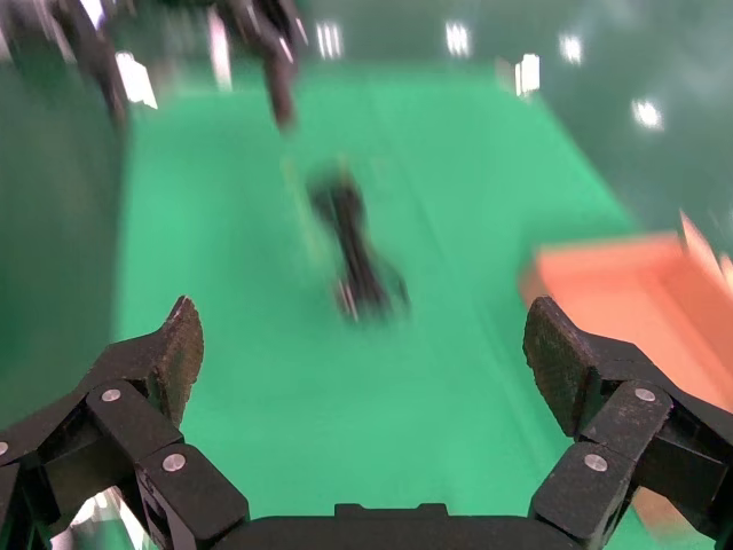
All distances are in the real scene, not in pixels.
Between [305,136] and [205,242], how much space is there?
187 mm

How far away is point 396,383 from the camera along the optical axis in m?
0.414

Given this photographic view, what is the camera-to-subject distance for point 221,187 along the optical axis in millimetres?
499

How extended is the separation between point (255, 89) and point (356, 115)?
12.6cm

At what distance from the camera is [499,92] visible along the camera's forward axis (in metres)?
0.728

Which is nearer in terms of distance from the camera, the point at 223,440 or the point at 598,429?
the point at 598,429

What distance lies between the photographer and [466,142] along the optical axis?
2.085 ft

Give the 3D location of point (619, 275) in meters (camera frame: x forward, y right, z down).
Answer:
(0.542, 0.262, 0.001)

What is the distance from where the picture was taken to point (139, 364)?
0.352 feet

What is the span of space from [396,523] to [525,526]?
18 mm

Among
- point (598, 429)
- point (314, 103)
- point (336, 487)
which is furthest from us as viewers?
point (314, 103)

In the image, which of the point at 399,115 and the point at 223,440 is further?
the point at 399,115

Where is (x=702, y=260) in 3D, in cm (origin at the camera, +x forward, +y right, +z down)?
(52.7, 33.7, -1.4)

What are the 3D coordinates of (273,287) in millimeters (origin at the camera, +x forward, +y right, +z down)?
(442, -84, 11)

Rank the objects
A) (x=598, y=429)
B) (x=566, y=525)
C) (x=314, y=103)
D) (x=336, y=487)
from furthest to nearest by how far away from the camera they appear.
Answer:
(x=314, y=103), (x=336, y=487), (x=598, y=429), (x=566, y=525)

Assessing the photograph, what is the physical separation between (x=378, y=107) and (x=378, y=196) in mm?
158

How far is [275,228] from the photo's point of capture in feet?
1.574

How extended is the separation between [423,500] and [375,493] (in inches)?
1.40

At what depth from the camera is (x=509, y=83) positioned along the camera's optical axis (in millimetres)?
751

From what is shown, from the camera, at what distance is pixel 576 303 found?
1.670 feet

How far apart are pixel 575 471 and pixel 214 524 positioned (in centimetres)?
5.6

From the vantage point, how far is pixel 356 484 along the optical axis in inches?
14.14
